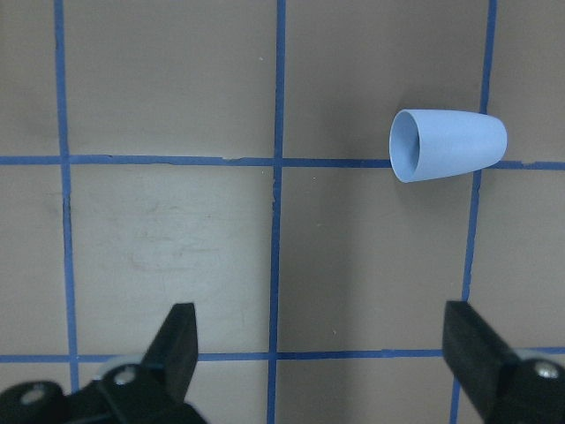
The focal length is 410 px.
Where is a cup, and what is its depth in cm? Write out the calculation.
Position in the image: (433, 143)
Edge pixels: (389, 145), (506, 145)
Size in pixels = 506 - 389 = 117 px
Actual size ≈ 12.2 cm
Distance = focal length * actual size / size in pixels = 410 * 12.2 / 117 = 42.8 cm
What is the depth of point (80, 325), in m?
0.477
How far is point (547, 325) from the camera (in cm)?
52.1
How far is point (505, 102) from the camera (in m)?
0.498
